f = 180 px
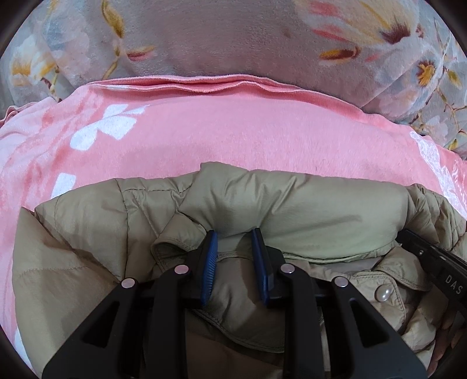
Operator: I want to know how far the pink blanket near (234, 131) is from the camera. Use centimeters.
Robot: 17.3 centimetres
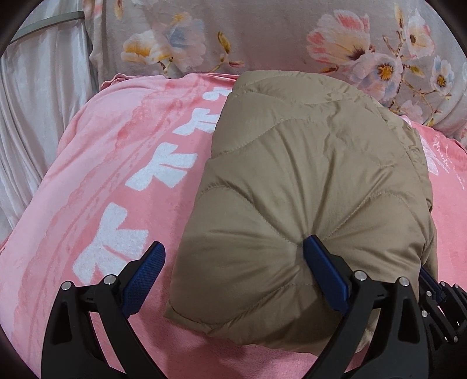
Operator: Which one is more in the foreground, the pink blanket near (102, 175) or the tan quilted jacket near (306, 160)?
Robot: the tan quilted jacket
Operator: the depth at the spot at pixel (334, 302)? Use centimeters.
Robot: 6.0 centimetres
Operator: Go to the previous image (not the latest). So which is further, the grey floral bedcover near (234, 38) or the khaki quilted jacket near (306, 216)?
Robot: the grey floral bedcover
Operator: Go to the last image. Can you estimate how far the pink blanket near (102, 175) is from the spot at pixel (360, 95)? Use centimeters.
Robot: 42.6 centimetres
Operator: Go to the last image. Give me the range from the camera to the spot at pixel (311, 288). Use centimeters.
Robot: 7.7 centimetres
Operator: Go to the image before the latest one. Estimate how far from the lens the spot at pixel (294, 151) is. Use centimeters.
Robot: 15.9 centimetres
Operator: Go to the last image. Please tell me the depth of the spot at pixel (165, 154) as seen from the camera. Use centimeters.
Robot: 28.9 centimetres
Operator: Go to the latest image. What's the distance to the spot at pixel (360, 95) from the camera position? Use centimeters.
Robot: 16.0 centimetres
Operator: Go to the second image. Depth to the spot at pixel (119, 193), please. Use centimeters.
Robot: 22.9 centimetres
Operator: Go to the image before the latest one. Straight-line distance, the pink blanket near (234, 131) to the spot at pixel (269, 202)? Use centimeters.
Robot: 9.7 centimetres
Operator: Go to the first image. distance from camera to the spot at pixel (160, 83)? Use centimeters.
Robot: 20.2 centimetres
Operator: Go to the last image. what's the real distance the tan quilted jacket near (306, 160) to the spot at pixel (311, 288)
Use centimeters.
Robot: 7.3 centimetres
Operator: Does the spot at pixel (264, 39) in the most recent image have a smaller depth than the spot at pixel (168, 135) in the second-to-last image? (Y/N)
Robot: N
